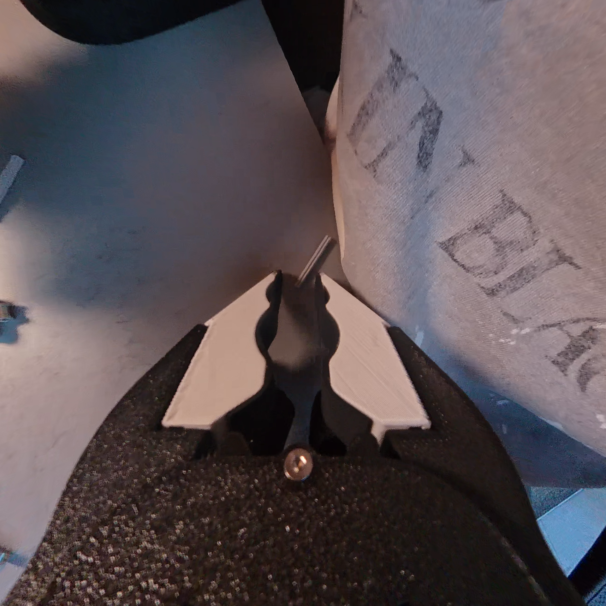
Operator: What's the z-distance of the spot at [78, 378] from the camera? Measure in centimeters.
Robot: Around 13.1 cm.
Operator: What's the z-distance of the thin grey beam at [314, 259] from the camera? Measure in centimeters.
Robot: Around 16.1 cm.
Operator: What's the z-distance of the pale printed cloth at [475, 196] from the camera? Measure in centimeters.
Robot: Around 8.5 cm.
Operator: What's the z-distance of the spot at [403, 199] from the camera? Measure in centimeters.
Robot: Around 10.0 cm.
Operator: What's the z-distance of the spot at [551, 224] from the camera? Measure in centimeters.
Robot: Around 7.5 cm.
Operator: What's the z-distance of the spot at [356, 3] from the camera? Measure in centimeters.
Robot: Around 8.5 cm.
